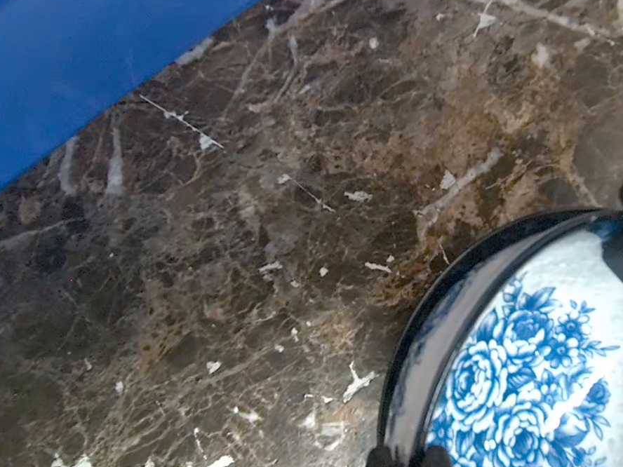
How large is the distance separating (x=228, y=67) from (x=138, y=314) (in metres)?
0.09

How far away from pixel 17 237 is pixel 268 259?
89 millimetres

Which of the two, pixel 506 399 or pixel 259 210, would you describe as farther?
pixel 259 210

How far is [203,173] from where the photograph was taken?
189 mm

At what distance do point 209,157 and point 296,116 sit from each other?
0.117 ft

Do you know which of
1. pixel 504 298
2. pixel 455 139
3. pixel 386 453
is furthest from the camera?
pixel 455 139

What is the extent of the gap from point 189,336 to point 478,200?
0.12m

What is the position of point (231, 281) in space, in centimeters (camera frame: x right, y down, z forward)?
(-2.8, 1.6, 18.8)

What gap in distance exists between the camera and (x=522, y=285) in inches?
4.90

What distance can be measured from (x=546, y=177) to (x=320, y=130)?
0.09 m

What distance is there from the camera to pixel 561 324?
131 millimetres

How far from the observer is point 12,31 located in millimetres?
122

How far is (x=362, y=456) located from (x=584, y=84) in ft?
0.54

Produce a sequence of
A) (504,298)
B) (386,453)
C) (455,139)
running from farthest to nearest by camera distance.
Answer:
1. (455,139)
2. (504,298)
3. (386,453)

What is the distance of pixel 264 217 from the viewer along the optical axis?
0.19 meters

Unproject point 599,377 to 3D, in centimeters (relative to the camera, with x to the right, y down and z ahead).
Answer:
(9.0, 4.2, 13.5)

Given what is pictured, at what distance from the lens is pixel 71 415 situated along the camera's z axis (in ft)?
0.64

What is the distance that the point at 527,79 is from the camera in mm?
175

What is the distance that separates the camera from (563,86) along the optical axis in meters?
0.17

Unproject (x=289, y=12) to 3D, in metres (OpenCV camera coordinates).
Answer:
(-0.007, -0.080, 0.185)

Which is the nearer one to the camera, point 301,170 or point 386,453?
point 386,453

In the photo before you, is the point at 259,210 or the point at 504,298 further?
the point at 259,210

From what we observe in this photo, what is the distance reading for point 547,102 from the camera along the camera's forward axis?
0.572 ft
